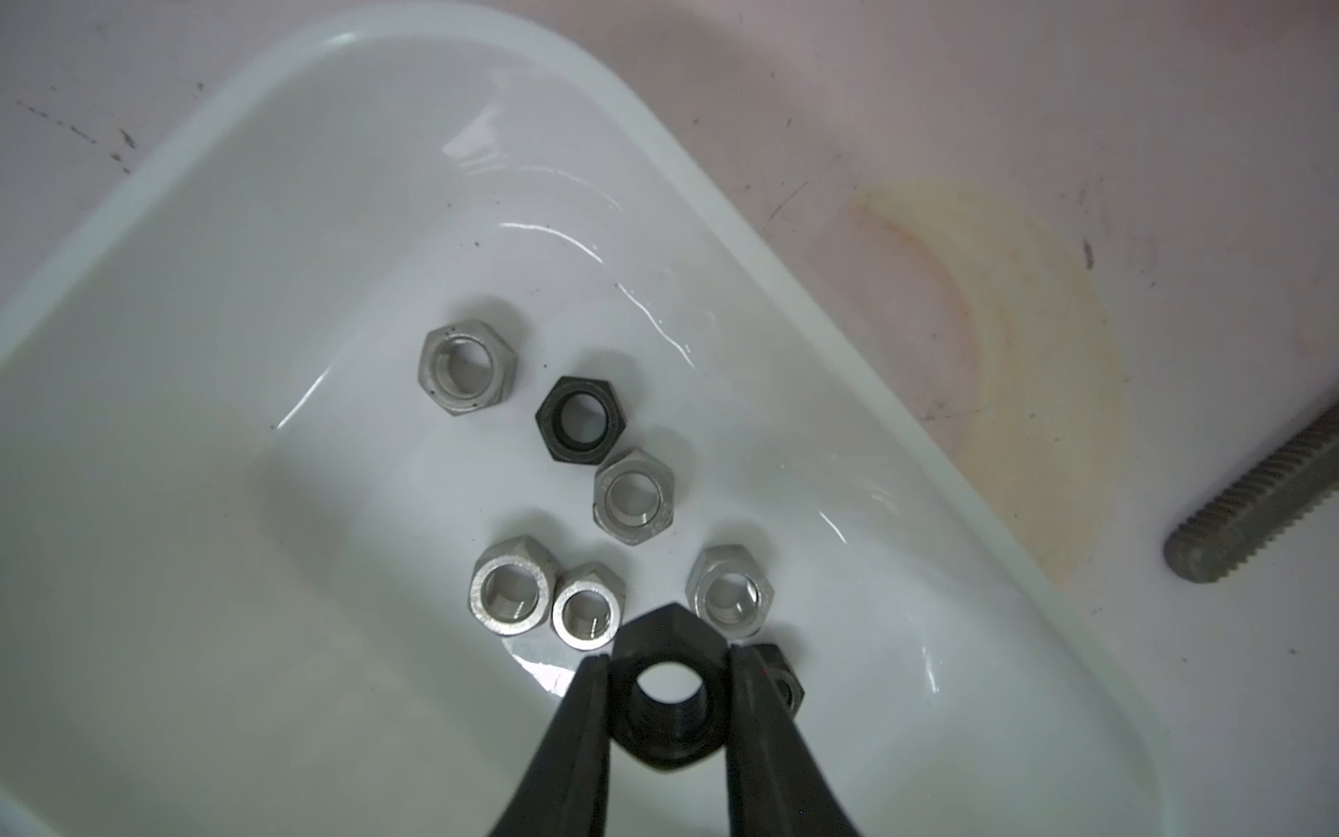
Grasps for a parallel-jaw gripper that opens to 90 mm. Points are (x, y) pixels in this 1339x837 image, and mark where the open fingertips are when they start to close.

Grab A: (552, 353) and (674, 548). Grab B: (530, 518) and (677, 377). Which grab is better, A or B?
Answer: A

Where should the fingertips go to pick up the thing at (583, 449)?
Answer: [[559, 350], [658, 559]]

